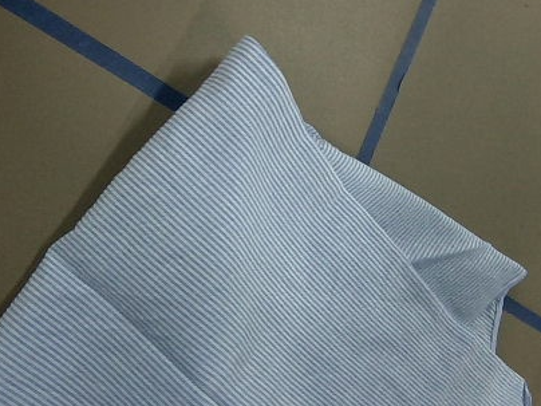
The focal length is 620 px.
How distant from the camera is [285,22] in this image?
334 millimetres

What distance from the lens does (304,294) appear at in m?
0.33

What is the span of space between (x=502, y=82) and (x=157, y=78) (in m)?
0.24

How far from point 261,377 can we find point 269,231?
0.240 feet

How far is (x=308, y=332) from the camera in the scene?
1.080 ft

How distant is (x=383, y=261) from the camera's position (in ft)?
1.15

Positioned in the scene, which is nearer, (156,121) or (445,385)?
(156,121)

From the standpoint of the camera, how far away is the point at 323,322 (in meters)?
0.33

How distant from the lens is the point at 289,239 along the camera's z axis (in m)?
0.32

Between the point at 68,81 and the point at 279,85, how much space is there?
0.10 m

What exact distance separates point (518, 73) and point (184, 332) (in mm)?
287

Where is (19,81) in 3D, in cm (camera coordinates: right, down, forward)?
(-11.0, -5.4, 27.0)

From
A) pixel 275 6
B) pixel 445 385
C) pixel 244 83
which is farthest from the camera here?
pixel 445 385

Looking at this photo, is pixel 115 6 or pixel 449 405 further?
pixel 449 405

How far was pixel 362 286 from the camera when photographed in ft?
1.13

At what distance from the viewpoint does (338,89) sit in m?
0.35

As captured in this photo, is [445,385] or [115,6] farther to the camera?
[445,385]

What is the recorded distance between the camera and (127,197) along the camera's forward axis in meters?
0.28

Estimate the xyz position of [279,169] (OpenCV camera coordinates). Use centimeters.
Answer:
(0.4, -1.7, 31.3)

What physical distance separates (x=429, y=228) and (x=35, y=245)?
0.22 meters

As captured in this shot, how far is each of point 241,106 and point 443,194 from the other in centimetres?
16.1

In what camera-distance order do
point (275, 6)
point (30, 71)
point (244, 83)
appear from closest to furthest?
1. point (30, 71)
2. point (244, 83)
3. point (275, 6)

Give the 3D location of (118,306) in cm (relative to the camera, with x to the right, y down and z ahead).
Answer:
(-6.9, 4.6, 27.9)
